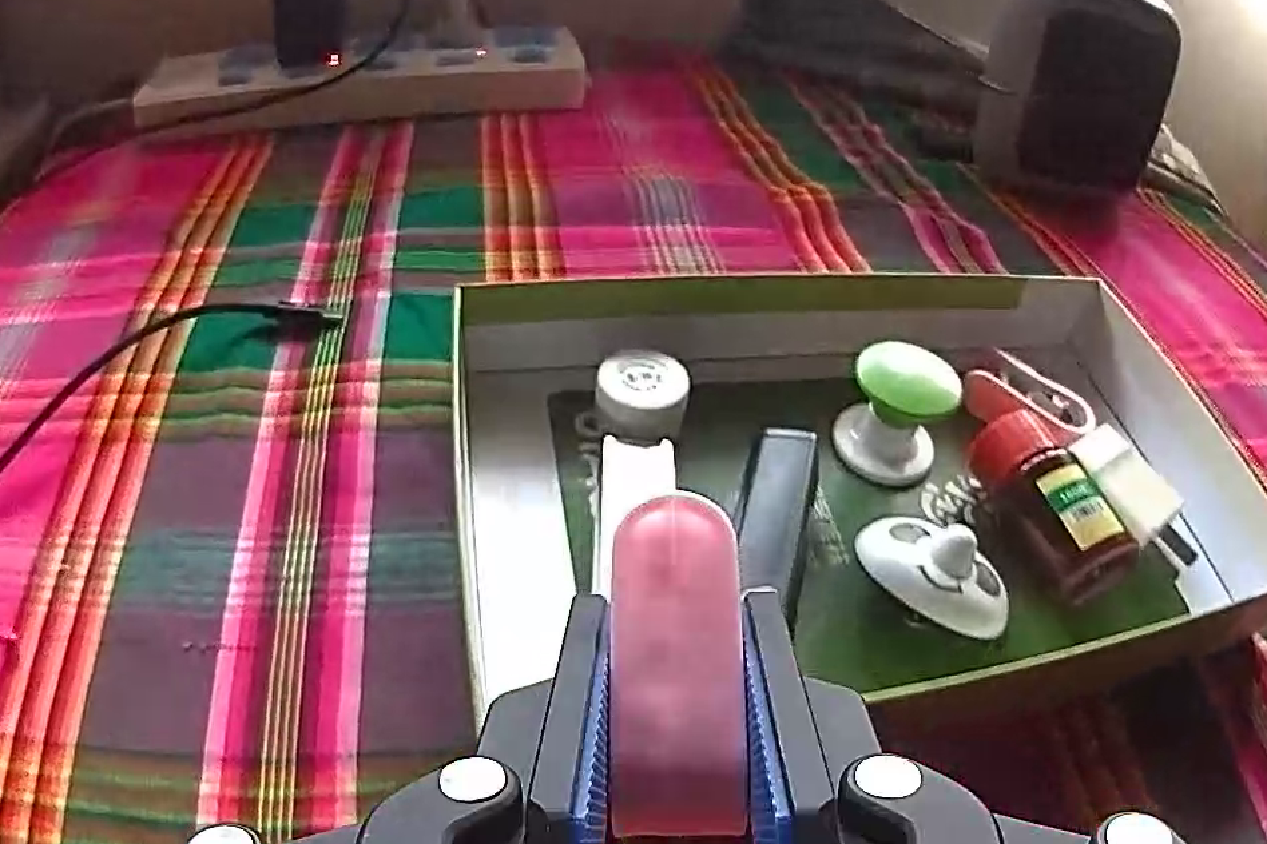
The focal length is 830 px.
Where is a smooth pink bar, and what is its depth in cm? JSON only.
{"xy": [679, 756], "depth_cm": 9.7}
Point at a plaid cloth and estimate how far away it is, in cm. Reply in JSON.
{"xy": [197, 610], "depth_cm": 18.6}
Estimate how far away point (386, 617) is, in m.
0.195
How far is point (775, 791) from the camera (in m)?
0.079
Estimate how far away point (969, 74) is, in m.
0.495
